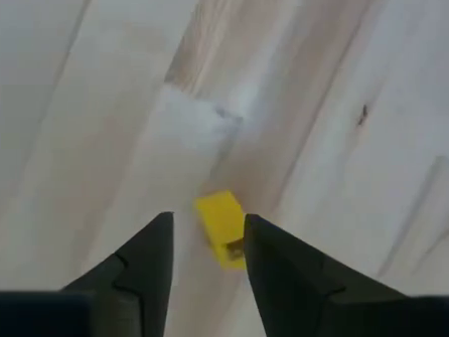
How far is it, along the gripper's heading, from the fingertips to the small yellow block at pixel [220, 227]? Roughly 3.3 cm.
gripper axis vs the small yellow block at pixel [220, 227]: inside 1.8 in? Yes.
